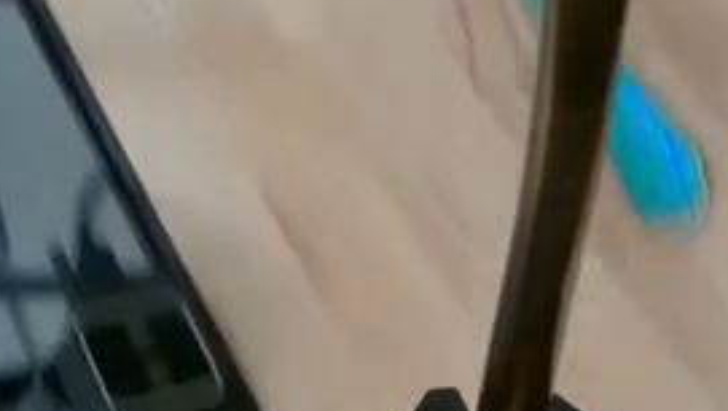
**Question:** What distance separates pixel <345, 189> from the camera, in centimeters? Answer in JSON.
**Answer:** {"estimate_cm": 27.9}

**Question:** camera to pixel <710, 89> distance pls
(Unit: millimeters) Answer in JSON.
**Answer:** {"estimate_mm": 191}

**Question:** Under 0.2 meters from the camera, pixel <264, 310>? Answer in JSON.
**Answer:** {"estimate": false}

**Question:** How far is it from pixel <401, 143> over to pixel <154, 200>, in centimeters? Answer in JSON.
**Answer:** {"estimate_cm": 14.0}

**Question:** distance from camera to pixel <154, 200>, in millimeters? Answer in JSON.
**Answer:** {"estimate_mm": 361}

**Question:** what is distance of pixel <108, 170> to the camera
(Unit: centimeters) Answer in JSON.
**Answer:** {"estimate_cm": 38.6}

